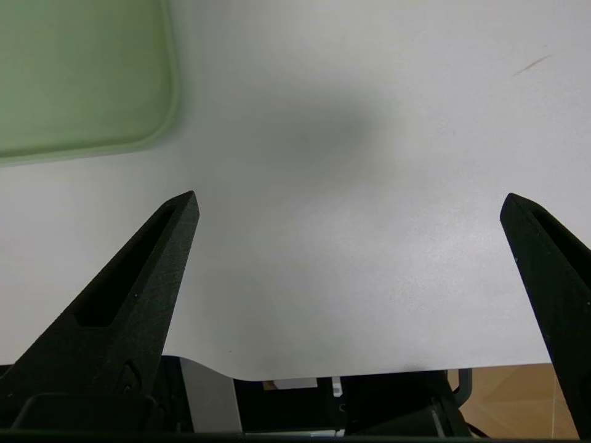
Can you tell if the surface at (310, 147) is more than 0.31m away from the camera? no
